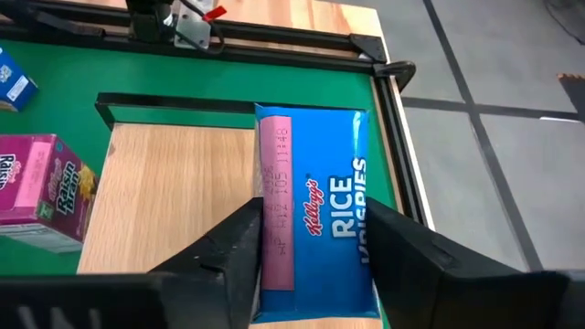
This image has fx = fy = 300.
### What's the camera depth reading for the printed code (centimeters)?
9.1cm

### how long is the printed code actually, not in the image
[centimeters]
5.4cm

### Could you estimate how far the box is from the camera (centimeters)?
22.3cm

### Based on this photo, what's the distance between the box at (41, 190) and the printed code at (273, 228) (centimeters)?
22.5cm

